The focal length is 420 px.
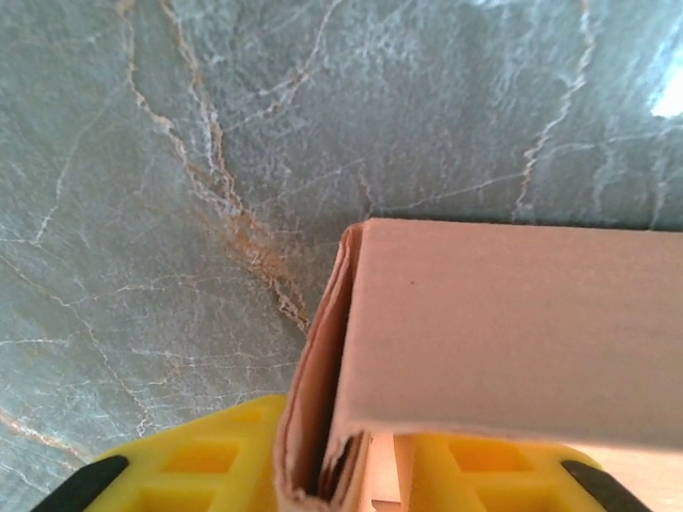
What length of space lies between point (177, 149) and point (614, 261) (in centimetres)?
6.9

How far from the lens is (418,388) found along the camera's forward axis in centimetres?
5.2

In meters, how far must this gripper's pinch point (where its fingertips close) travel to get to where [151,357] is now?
0.047

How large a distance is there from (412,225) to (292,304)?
3.1 centimetres

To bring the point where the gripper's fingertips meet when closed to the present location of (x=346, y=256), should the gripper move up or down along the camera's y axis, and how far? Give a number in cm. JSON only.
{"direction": "up", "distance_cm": 3.5}

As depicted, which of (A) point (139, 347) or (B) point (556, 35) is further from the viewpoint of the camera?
(A) point (139, 347)

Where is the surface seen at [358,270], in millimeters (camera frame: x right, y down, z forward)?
(3, 2, 64)

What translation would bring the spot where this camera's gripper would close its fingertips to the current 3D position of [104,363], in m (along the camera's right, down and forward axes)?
(-0.059, -0.008, 0.010)

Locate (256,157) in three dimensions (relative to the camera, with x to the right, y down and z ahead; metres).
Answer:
(-0.012, -0.015, 0.065)

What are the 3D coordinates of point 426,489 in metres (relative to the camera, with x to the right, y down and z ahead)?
(0.014, 0.036, 0.064)

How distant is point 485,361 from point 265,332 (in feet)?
0.162

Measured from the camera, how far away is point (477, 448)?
0.230 ft

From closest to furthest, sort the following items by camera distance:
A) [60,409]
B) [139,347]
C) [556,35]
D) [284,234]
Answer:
1. [556,35]
2. [284,234]
3. [139,347]
4. [60,409]

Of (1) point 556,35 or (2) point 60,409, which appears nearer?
(1) point 556,35

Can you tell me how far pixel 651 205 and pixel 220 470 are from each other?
0.079 metres

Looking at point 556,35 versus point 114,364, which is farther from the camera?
point 114,364

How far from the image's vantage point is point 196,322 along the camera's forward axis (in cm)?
9.0

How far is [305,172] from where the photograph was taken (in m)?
0.066

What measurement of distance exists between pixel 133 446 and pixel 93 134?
50mm

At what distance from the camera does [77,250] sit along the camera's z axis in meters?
0.082

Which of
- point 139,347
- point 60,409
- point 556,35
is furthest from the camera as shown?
point 60,409

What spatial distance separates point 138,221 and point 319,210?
0.034 meters

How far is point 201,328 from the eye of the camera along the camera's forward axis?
0.091 metres

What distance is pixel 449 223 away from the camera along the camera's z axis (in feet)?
0.216

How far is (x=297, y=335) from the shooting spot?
0.291 ft

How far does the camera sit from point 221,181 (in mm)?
69

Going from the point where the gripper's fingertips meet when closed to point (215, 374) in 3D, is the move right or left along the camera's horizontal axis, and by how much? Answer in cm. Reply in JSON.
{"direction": "left", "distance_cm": 3.0}
